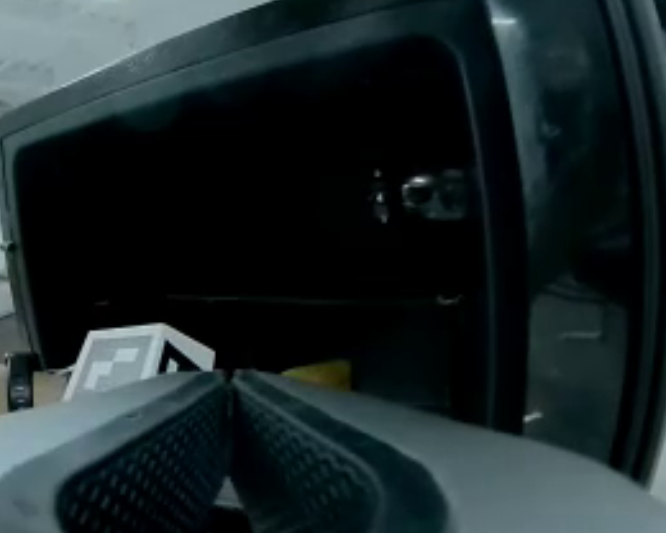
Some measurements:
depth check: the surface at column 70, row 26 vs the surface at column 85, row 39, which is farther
the surface at column 85, row 39
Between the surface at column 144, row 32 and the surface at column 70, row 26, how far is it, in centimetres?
90 centimeters
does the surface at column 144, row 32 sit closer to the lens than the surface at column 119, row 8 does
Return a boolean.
false
